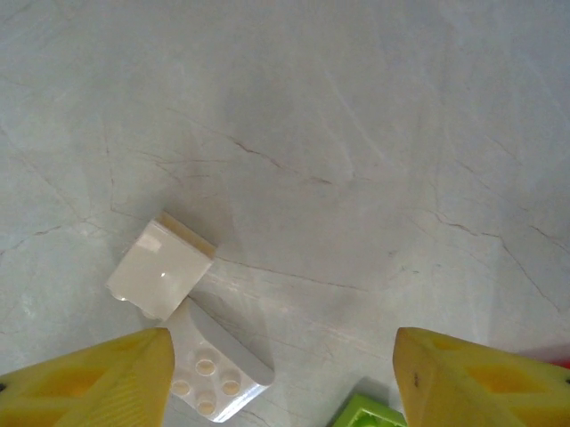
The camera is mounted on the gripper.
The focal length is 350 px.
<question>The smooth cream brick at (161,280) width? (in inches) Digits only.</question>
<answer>1.2</answer>
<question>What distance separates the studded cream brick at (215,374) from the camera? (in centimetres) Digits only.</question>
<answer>16.2</answer>
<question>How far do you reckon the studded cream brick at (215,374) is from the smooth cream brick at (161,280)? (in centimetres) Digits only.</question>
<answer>5.2</answer>
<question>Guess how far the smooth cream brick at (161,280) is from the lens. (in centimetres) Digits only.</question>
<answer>15.1</answer>
